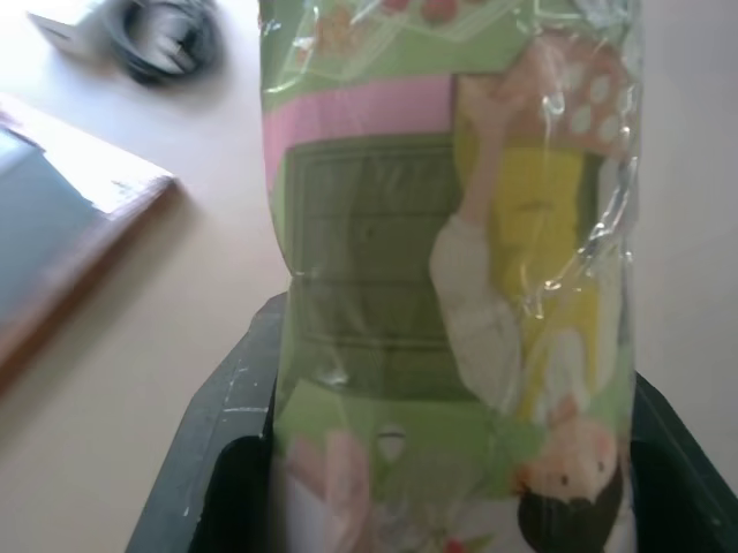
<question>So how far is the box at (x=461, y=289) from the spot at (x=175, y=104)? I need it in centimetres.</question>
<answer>I get 25.5 centimetres.</answer>
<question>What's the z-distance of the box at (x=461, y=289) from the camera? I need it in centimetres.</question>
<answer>The depth is 6.3 centimetres.</answer>
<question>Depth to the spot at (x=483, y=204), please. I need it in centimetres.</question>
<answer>Roughly 6.3 centimetres from the viewpoint.</answer>
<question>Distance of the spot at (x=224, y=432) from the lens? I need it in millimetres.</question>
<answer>62 millimetres, roughly.</answer>
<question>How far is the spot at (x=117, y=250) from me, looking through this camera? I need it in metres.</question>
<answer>0.207 metres.</answer>
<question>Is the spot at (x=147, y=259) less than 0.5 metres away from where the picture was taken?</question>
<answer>yes</answer>
